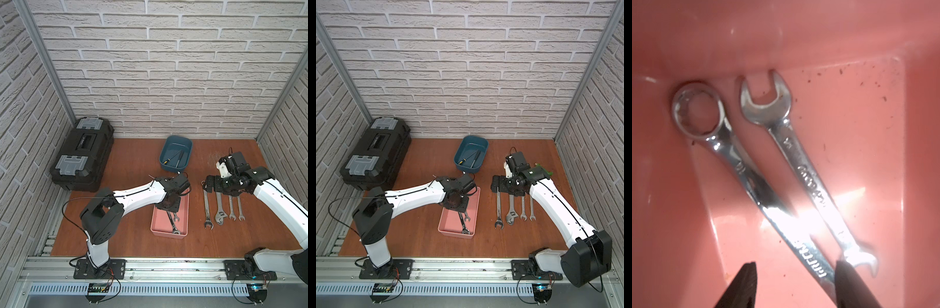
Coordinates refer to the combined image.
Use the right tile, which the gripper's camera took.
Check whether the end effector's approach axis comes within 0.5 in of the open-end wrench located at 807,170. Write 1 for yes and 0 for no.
0
